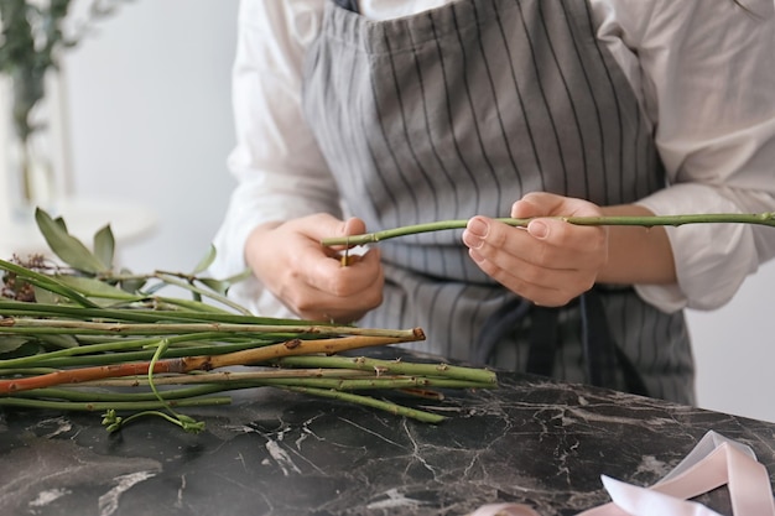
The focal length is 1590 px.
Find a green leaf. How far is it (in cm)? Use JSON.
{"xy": [95, 287], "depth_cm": 120.5}
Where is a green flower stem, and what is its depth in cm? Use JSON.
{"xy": [310, 382], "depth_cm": 110.8}
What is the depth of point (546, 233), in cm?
111.1
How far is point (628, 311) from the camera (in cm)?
141.5
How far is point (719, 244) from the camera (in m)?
1.326
